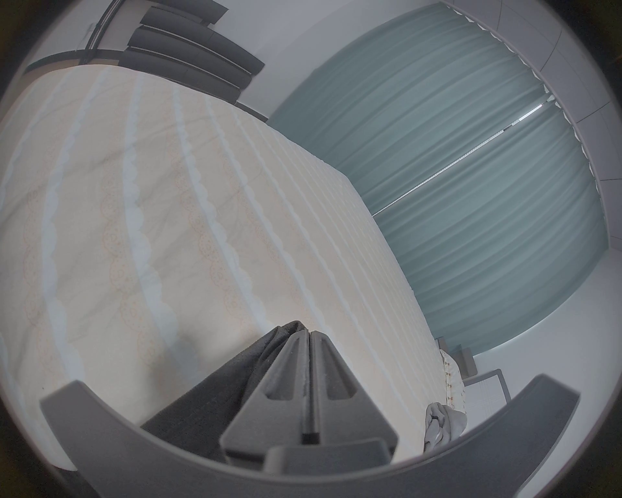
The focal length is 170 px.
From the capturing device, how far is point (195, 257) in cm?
13.0

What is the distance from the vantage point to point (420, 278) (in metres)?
1.22

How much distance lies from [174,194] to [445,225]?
4.883 feet

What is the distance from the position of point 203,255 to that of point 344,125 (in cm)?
164.3

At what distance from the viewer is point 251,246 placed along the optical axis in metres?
0.18

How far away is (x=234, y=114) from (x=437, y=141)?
1.41 m

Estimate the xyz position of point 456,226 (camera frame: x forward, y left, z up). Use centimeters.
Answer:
(101.3, -110.4, 16.6)

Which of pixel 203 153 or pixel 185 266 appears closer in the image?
pixel 185 266

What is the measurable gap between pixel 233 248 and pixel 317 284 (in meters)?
0.13

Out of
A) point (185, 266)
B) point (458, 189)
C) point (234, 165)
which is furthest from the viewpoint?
point (458, 189)

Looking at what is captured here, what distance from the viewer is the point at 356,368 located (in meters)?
0.21

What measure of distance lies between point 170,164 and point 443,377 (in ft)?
4.76

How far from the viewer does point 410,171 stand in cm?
110.9

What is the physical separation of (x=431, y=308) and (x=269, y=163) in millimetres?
1579

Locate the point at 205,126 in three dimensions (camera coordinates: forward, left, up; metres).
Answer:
(0.217, 0.178, 0.208)

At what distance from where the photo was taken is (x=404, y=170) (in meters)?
1.13

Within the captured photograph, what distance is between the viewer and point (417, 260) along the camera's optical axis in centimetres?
120.5

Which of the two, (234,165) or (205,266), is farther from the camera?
(234,165)

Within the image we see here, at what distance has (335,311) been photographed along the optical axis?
24.4 cm

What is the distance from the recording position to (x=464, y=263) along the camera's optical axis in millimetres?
1018

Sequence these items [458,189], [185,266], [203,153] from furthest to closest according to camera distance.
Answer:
[458,189], [203,153], [185,266]

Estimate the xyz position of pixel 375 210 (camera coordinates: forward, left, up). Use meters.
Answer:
(1.304, -0.536, 0.315)

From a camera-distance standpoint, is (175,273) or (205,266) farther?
(205,266)
